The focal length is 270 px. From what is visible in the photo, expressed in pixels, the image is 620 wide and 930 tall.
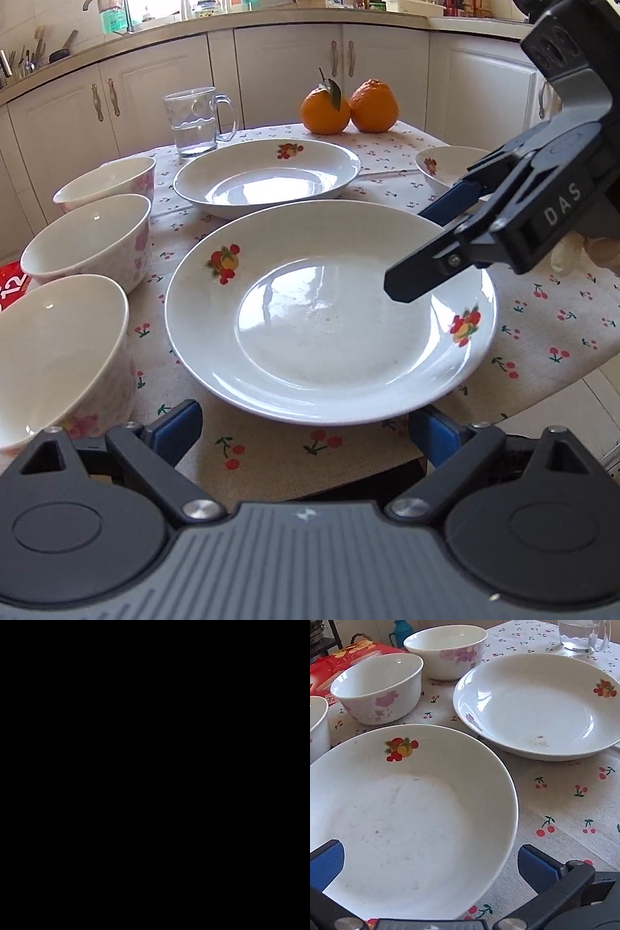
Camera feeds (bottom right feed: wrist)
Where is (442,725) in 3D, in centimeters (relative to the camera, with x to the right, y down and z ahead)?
(-2.3, -5.2, 29.0)

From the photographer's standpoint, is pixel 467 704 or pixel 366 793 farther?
pixel 467 704

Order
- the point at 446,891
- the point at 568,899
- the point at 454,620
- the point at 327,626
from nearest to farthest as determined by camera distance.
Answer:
the point at 568,899, the point at 446,891, the point at 327,626, the point at 454,620

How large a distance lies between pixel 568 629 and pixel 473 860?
1.242 ft

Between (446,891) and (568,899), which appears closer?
(568,899)

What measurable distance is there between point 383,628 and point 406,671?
1.639 meters

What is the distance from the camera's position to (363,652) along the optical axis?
57.2 centimetres

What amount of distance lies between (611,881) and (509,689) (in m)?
0.275

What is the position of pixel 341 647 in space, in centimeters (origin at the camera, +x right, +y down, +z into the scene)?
(-60.6, -65.7, 119.7)

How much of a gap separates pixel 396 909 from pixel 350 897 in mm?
35

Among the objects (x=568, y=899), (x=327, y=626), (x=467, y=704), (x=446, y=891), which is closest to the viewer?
(x=568, y=899)

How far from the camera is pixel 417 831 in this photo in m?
0.196

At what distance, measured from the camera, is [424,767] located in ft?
0.764

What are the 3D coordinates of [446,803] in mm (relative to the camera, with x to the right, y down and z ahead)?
(-14, 21, 210)

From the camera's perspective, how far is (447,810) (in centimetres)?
20.6

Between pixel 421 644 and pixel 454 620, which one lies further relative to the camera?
pixel 454 620

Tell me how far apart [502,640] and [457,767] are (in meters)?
0.332

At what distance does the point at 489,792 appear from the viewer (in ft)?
0.624

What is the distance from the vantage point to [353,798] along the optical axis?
220 mm

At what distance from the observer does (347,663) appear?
0.546 metres

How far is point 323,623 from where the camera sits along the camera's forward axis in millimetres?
1226

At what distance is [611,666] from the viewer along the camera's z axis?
13.87 inches

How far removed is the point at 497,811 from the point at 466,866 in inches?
1.56
